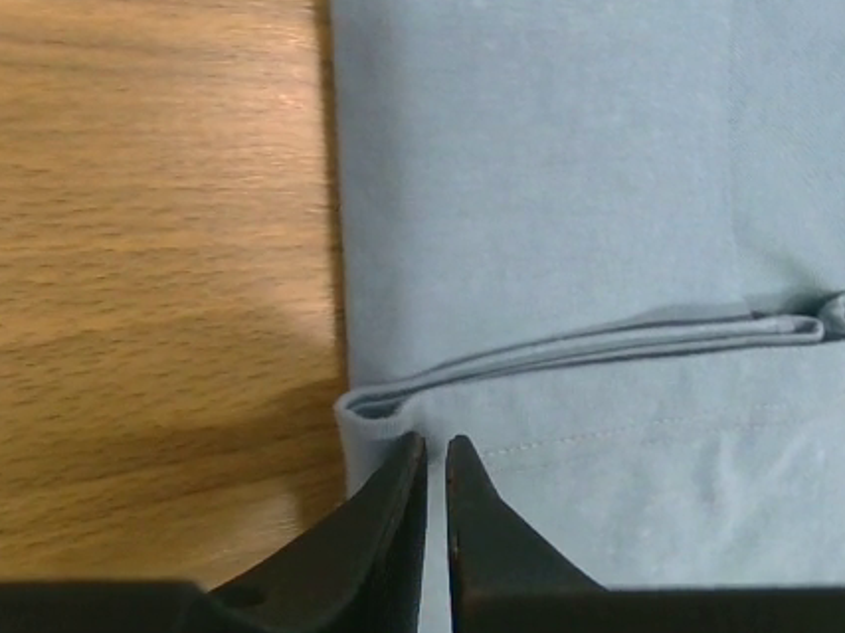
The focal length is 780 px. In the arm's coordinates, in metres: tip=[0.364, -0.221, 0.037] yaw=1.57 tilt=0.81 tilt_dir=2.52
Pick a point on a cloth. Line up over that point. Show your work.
Cloth: pixel (705, 147)
Spot straight below the gripper: (393, 428)
Error right in the image ≈ 0.076 m
Error up in the image ≈ 0.058 m
Image right, in the arm's axes = (cos(yaw), sin(yaw)) = (cos(1.57), sin(1.57)) = (0.001, 1.000)
Image up, in the arm's axes = (-sin(yaw), cos(yaw)) = (-1.000, 0.001)
Move = error right × image right + error up × image up = 0.076 × (0.001, 1.000) + 0.058 × (-1.000, 0.001) = (-0.058, 0.076) m
Goal = tip + move = (0.364, -0.221) + (-0.058, 0.076) = (0.306, -0.145) m
Distance to move = √((-0.058)² + 0.076²) = 0.096 m
Lined up before the move (within 0.02 m)? 0.096 ≥ 0.02, so no
